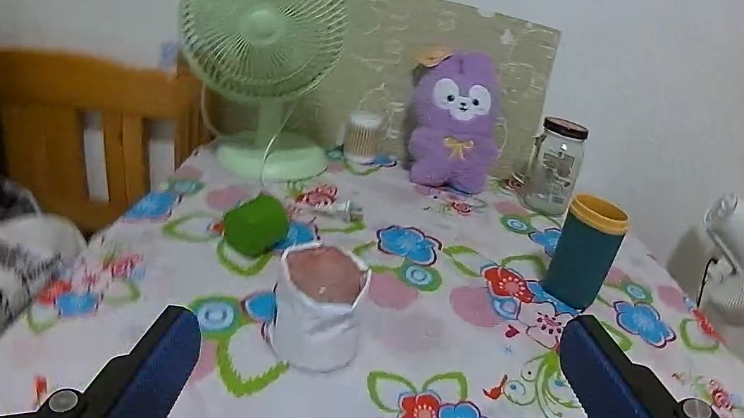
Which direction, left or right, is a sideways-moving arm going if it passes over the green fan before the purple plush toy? right
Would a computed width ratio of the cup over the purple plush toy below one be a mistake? no
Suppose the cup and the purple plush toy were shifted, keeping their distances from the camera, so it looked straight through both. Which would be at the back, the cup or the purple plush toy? the purple plush toy
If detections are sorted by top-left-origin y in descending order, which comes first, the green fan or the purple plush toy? the purple plush toy
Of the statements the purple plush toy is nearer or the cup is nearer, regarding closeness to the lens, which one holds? the cup is nearer
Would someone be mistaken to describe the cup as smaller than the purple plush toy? no
